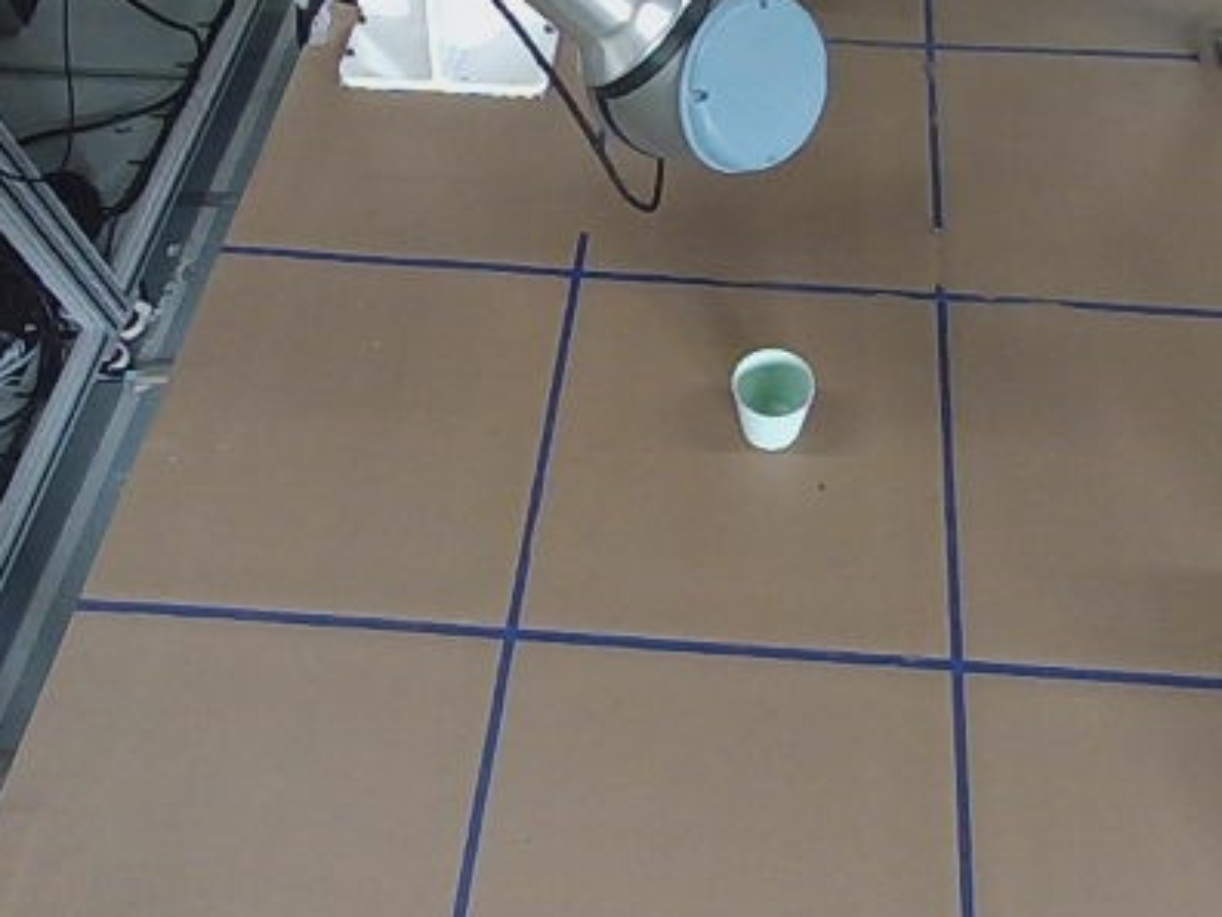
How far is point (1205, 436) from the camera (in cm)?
113.8
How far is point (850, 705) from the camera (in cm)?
98.5
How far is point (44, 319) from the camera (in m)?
2.05
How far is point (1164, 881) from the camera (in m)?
0.91
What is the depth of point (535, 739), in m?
0.97
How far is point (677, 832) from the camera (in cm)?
92.9
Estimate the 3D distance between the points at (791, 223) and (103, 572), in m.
0.77
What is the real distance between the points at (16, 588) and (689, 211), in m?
1.41
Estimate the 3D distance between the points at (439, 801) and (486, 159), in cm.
71.4
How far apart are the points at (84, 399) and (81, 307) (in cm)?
16.7
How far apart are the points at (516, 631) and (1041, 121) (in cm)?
85.7
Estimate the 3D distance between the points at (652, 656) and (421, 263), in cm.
51.5
